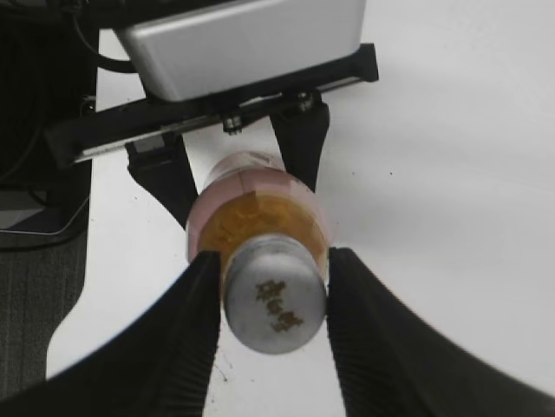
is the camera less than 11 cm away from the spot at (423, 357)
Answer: Yes
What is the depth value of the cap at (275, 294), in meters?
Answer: 0.114 m
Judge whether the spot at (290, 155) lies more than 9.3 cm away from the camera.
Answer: Yes
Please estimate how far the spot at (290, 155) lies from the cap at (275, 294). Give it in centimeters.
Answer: 11.2 cm
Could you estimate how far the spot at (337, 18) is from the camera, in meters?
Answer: 0.122 m
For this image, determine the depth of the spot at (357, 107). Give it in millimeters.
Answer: 335 mm
